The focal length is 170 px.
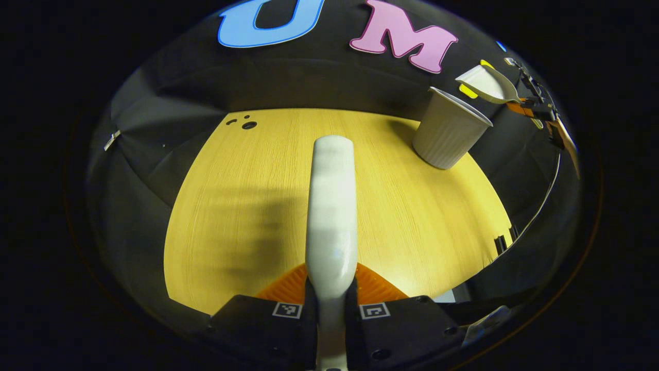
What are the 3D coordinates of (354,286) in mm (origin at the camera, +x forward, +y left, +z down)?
(92, -18, 75)

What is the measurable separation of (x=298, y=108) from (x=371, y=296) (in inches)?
25.30

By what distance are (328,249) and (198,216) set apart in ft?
1.055

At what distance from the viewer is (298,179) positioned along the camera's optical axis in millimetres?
352

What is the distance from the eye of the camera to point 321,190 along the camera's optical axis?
121 millimetres

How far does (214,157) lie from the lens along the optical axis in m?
0.370

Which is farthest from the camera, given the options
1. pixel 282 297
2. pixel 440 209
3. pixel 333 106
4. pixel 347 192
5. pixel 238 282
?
pixel 333 106

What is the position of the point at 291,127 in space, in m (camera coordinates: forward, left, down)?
(0.473, 0.118, -0.218)

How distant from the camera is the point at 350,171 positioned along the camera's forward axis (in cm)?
13.1

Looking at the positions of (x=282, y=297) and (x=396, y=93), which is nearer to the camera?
(x=282, y=297)

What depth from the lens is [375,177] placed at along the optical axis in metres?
0.380

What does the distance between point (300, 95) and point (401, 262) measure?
61.3cm

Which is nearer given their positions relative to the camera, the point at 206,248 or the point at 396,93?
the point at 206,248

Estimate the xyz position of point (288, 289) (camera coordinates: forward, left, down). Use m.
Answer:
(0.088, 0.027, 0.077)

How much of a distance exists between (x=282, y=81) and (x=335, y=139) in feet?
1.488

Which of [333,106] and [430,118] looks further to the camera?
[333,106]

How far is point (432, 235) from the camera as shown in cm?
29.7

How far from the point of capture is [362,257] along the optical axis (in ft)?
0.862

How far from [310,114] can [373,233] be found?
0.484 metres

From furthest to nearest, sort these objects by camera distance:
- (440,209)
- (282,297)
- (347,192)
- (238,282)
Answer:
(440,209), (238,282), (347,192), (282,297)

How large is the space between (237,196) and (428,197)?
0.447 meters

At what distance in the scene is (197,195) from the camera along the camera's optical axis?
0.296 metres

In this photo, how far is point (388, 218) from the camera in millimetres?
315
